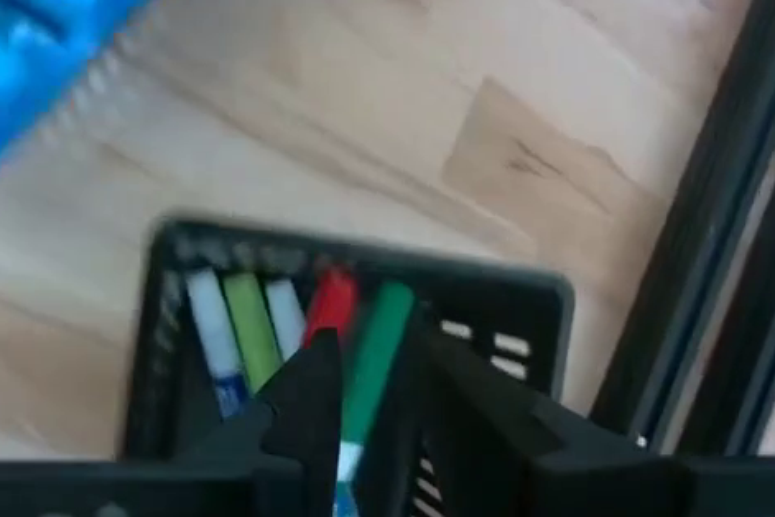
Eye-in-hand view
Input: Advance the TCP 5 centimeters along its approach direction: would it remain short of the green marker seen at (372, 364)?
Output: no
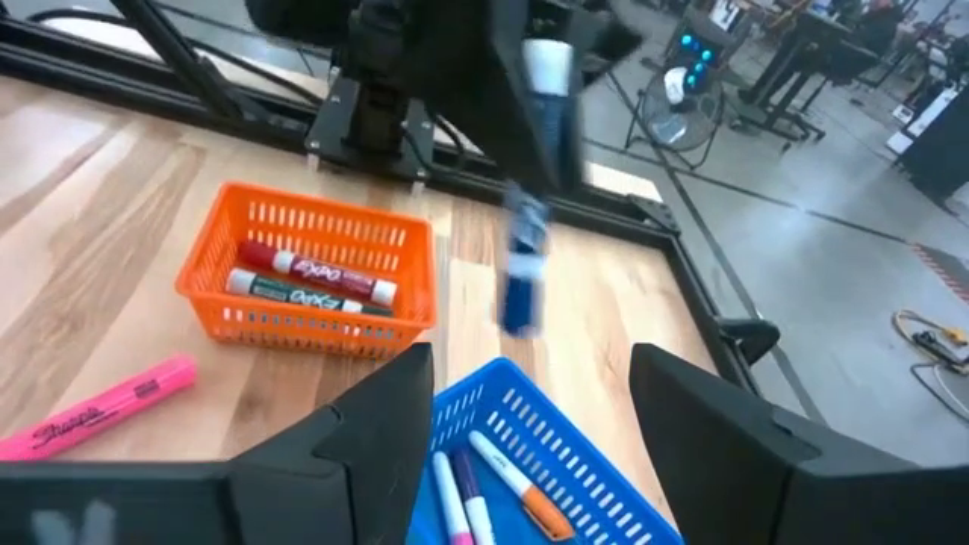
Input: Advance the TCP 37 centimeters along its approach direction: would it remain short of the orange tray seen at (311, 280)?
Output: no
